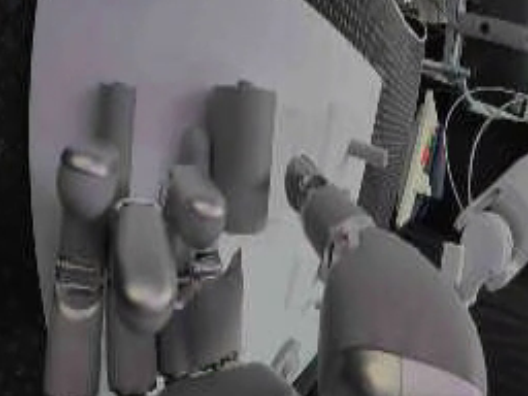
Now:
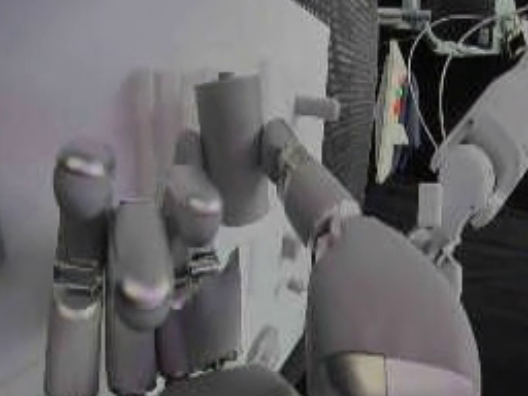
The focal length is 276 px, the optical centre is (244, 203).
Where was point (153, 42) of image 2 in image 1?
[256, 71]
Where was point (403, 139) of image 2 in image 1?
[426, 188]
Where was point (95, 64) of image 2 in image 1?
[213, 80]
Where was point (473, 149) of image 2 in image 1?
[496, 217]
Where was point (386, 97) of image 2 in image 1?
[415, 145]
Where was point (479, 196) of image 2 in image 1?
[497, 262]
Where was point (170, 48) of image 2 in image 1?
[267, 79]
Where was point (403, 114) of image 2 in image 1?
[429, 164]
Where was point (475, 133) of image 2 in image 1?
[500, 202]
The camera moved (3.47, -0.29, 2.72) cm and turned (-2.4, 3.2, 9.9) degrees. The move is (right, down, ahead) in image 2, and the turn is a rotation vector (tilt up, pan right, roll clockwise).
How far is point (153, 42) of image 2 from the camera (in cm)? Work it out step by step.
In image 1: (256, 71)
Lens distortion: too large to triangulate
Depth ≈ 13.2 cm
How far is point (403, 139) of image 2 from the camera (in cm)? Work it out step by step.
In image 1: (426, 188)
Lens distortion: too large to triangulate
Depth ≈ 148.5 cm
